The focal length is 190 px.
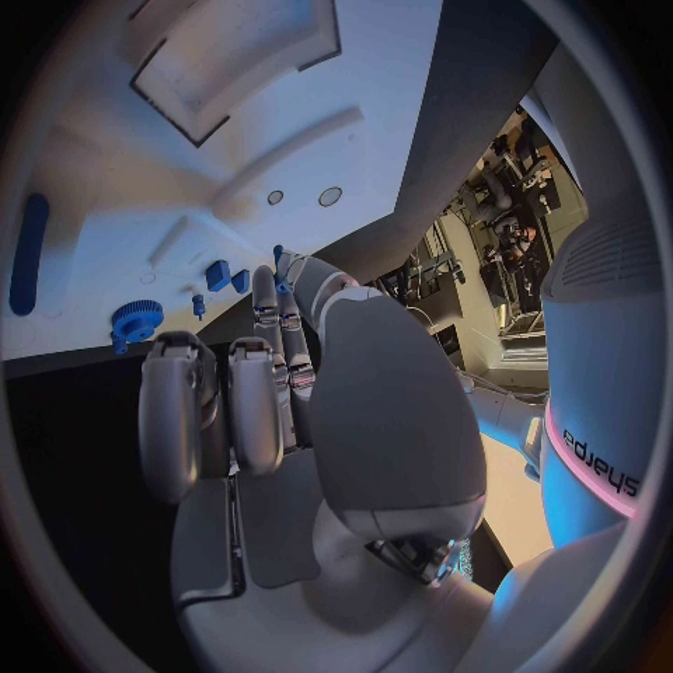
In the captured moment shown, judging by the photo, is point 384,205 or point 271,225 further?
point 384,205

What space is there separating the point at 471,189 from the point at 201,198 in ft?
9.491

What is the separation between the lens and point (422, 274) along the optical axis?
4.582ft

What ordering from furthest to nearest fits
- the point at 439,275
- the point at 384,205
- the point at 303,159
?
1. the point at 439,275
2. the point at 384,205
3. the point at 303,159

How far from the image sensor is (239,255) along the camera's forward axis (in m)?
0.165

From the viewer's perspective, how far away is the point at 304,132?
0.085 meters

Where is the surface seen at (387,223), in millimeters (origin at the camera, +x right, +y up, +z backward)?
(88, 142, -270)

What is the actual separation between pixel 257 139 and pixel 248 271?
134 millimetres

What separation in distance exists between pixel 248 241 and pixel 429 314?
150.1 cm

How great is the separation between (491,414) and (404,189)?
0.435m

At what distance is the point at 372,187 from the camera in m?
0.165

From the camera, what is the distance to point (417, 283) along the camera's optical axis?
139.9cm

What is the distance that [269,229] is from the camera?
0.153 metres

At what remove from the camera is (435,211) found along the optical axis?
285 millimetres

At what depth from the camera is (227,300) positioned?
253 millimetres

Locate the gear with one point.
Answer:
(135,320)

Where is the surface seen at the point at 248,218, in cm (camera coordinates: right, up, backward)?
(-6.4, 7.3, -12.8)

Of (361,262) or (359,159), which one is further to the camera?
(361,262)
